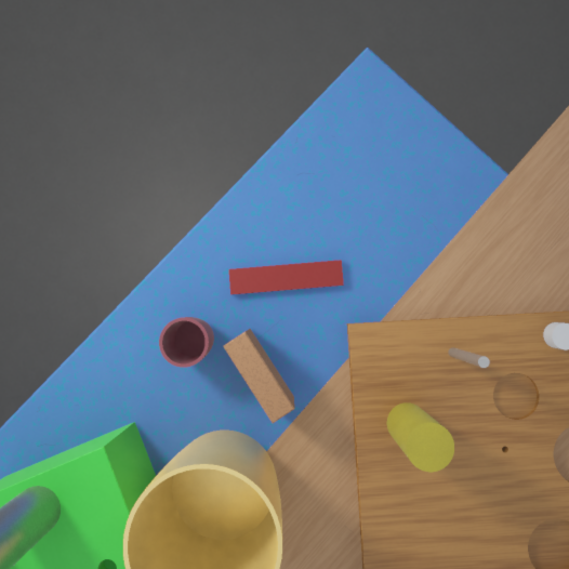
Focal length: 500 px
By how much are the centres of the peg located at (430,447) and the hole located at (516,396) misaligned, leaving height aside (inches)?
3

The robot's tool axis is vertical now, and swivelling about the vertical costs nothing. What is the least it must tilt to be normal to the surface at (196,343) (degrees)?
0

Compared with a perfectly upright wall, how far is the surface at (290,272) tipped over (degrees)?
90

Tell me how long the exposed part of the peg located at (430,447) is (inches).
2

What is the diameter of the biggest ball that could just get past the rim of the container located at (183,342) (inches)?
1

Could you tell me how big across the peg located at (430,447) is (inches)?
1

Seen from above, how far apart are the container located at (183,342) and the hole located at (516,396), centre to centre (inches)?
9

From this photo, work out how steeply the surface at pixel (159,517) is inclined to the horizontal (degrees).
86

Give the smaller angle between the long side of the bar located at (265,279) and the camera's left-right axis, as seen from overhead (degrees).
5

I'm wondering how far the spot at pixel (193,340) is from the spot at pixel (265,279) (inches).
3

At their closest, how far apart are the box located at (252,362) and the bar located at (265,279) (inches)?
1

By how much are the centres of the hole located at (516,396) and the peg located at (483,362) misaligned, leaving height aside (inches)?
2

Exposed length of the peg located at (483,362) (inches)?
2

